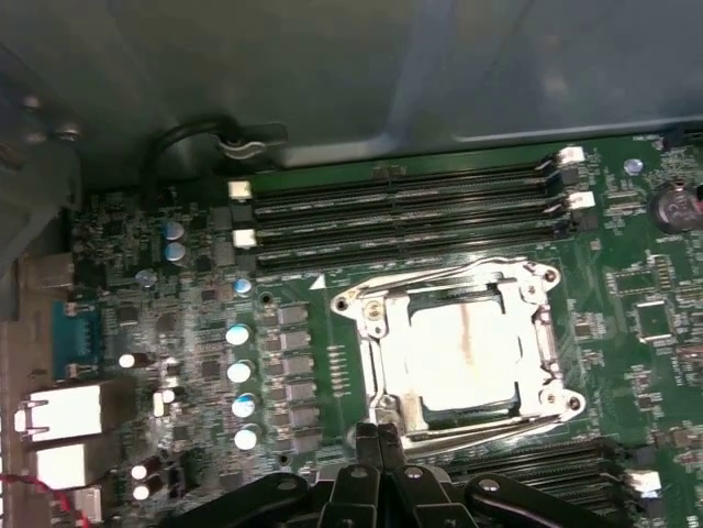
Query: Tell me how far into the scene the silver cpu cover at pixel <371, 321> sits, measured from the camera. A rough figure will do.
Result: roughly 18 centimeters
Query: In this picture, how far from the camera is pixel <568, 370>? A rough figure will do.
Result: roughly 19 centimeters
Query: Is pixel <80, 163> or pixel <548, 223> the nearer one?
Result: pixel <80, 163>
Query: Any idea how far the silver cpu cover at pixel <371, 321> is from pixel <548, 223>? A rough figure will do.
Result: roughly 9 centimeters
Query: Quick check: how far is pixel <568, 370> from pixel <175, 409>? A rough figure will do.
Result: roughly 17 centimeters
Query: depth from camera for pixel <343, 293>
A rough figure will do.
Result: roughly 19 centimeters
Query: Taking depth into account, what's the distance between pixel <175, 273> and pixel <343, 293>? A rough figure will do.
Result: roughly 7 centimeters
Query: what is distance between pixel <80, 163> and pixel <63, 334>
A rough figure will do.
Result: roughly 7 centimeters
